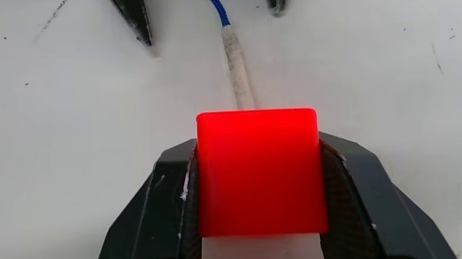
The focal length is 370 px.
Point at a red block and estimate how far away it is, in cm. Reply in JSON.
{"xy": [262, 170], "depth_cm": 8.3}
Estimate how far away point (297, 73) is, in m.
0.118
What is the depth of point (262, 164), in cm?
8.3
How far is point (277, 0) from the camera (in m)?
0.121
